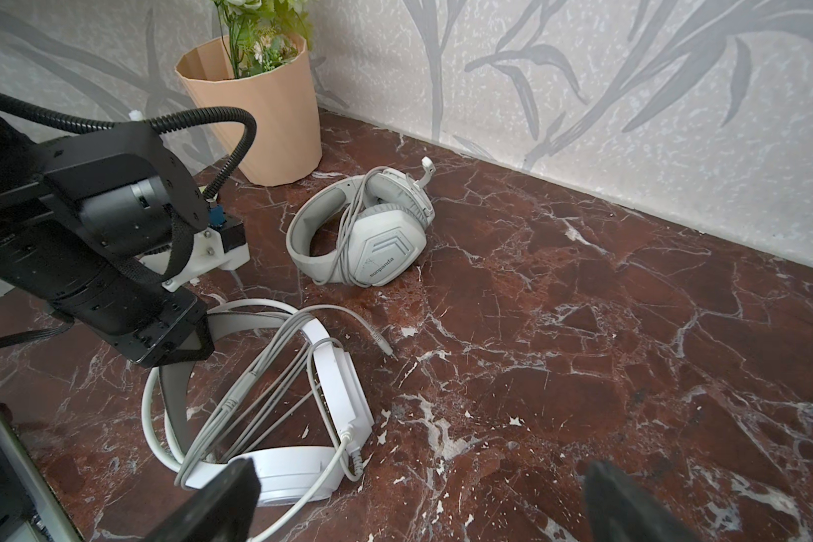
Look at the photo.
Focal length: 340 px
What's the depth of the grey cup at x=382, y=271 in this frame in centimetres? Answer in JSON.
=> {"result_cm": 43.1}
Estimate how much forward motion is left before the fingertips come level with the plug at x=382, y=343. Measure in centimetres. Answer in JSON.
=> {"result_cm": 27.9}
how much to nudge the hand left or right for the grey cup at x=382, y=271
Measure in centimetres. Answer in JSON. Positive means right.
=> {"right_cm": -3.8}
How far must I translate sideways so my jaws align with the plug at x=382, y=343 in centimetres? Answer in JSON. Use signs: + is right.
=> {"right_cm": -3.7}
